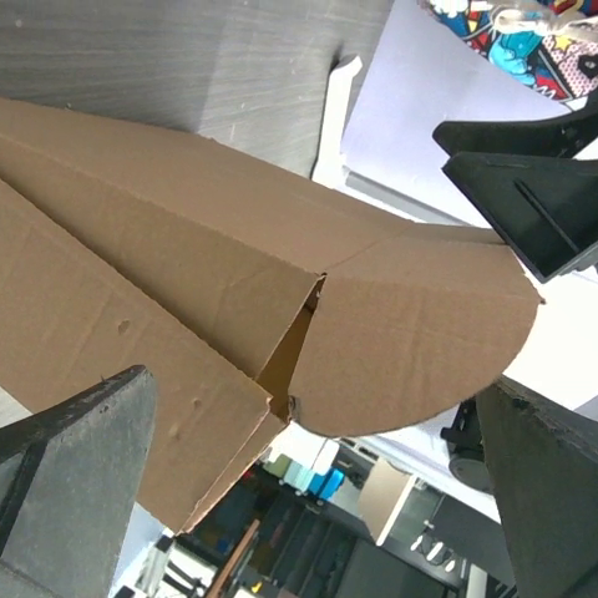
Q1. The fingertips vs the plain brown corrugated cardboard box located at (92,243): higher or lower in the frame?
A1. lower

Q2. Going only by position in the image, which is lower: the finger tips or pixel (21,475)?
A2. pixel (21,475)

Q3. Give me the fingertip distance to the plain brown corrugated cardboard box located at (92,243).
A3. 81 millimetres

